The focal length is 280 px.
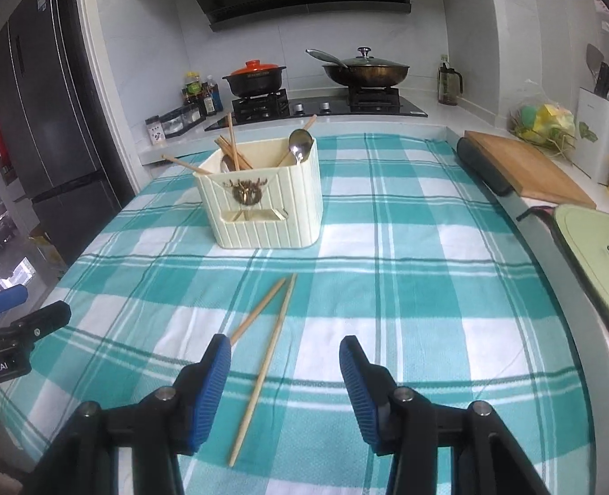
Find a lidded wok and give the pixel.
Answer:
[367,70]

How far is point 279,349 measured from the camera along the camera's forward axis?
0.27 meters

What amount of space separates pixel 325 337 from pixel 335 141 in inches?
23.56

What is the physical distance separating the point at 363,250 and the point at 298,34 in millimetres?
1161

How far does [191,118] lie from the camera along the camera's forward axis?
3.275ft

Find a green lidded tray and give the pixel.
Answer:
[602,267]

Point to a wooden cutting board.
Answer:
[526,168]

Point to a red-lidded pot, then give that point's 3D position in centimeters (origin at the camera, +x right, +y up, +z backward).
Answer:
(255,77), at (-16.4, 62.3, -84.9)

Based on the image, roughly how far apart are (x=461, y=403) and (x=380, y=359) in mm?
94

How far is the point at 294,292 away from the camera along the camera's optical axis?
1.063ft

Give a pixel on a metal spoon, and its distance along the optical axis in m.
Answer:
(300, 144), 0.389 m

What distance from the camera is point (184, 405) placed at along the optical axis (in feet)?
0.22

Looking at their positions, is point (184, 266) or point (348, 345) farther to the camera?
point (184, 266)

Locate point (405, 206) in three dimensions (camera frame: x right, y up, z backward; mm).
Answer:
(172, 71, -444)

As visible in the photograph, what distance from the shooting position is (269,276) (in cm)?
35.1

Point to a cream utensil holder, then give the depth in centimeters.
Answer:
[264, 195], 33.8 centimeters

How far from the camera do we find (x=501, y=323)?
0.25m

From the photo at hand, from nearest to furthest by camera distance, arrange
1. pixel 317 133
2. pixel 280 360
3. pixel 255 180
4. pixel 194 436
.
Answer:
1. pixel 194 436
2. pixel 280 360
3. pixel 255 180
4. pixel 317 133

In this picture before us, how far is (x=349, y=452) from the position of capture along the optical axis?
0.578 feet

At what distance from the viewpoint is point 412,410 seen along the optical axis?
0.218ft

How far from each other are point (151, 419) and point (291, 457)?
0.573 ft

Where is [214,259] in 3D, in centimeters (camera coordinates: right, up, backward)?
(-13.3, -1.6, -39.1)

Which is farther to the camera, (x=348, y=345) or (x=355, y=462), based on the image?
(x=355, y=462)
